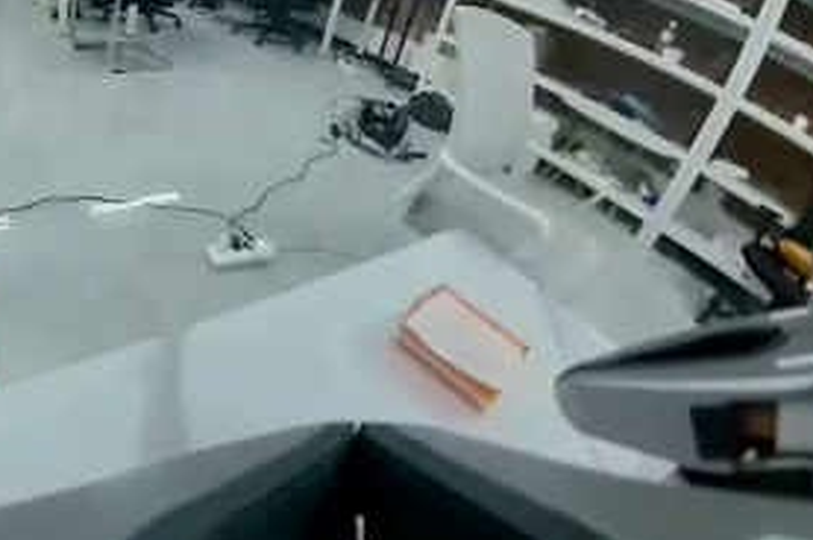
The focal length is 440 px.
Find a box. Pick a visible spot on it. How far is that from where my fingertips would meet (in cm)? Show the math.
Where the fingertips would meet: at (382, 410), depth: about 11.0 cm
Box: at (459, 338), depth: about 51.5 cm
Forward = object depth - fingertip depth = 51.5 - 11.0 = 40.5 cm
Right of the fingertips: about 12.1 cm
Down from the fingertips: about 10.6 cm
Straight-line distance = sqrt(forward^2 + right^2 + down^2) = sqrt(40.5^2 + 12.1^2 + 10.6^2) = 43.6 cm
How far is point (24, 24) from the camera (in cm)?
250.3
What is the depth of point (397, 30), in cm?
398.7
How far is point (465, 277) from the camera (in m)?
0.764
